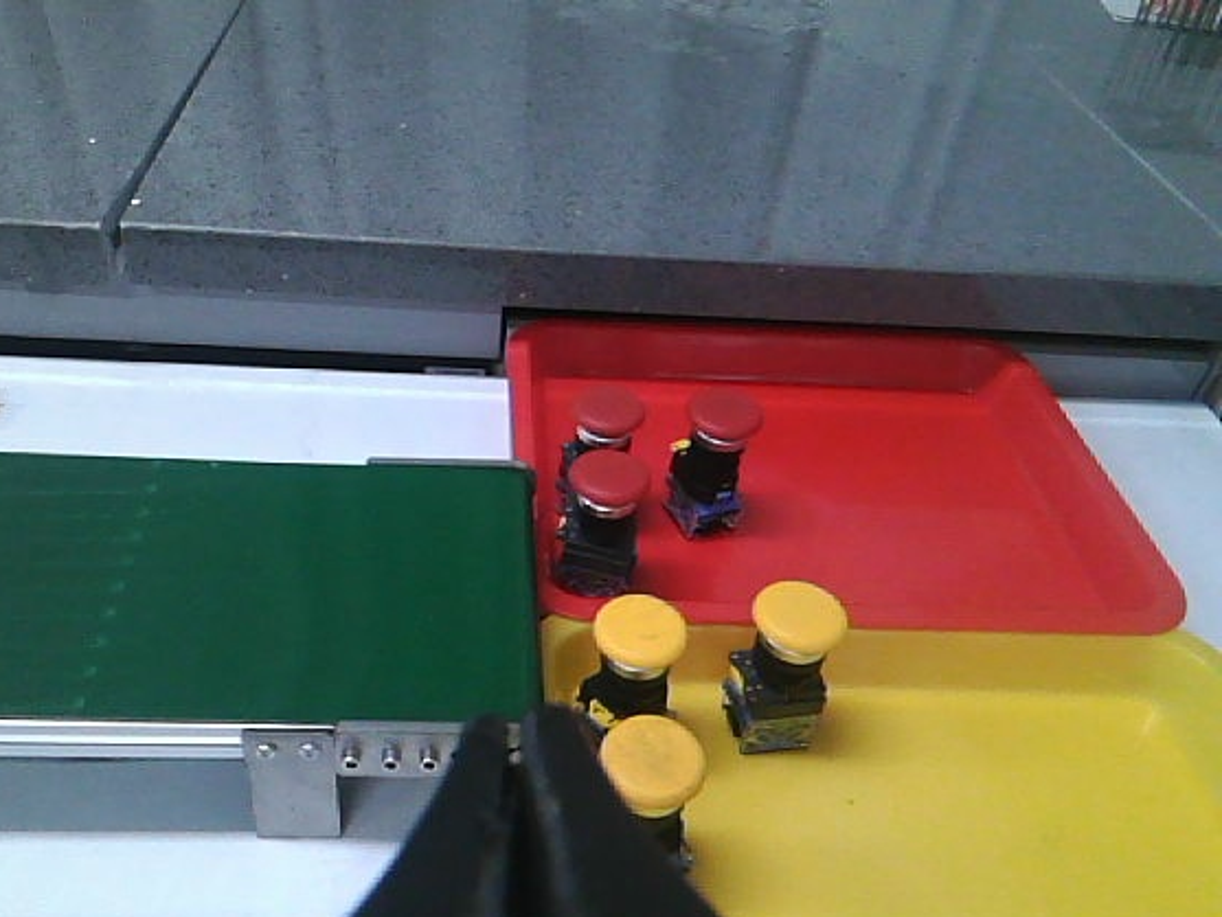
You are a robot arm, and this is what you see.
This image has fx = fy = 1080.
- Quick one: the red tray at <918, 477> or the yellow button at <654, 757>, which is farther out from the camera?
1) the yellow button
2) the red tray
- 2)
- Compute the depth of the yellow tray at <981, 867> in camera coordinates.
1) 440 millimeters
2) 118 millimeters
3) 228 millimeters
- 1)
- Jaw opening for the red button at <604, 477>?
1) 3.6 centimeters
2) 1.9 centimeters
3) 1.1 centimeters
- 1)
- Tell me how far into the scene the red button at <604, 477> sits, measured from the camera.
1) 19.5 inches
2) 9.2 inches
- 1)
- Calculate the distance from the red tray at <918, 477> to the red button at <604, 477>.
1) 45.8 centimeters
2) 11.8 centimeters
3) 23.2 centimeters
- 3)
